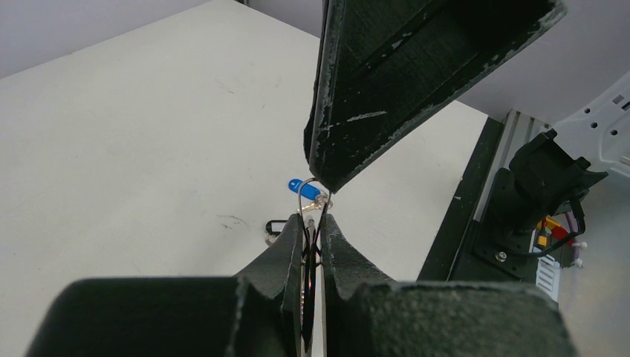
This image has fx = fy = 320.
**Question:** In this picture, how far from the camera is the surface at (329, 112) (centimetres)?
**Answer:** 10.1

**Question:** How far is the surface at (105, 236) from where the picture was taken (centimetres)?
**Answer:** 37.0

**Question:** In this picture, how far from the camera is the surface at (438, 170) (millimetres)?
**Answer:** 522

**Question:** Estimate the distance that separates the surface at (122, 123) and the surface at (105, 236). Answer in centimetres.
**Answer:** 19.8

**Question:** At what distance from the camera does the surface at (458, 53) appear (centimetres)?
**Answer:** 9.5

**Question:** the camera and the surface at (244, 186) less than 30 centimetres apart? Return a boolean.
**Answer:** false

